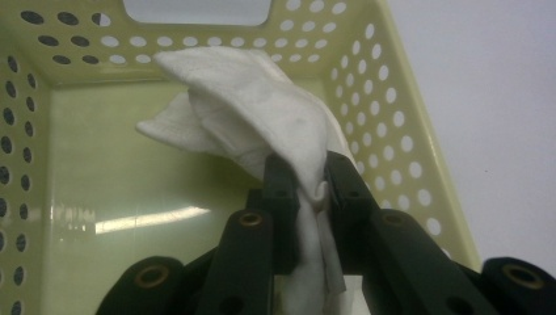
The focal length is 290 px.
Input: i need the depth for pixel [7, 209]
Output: Approximately 131 millimetres.
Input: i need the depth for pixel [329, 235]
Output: Approximately 83 millimetres.
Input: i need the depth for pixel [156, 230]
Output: Approximately 175 millimetres.
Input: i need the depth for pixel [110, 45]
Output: Approximately 167 millimetres.
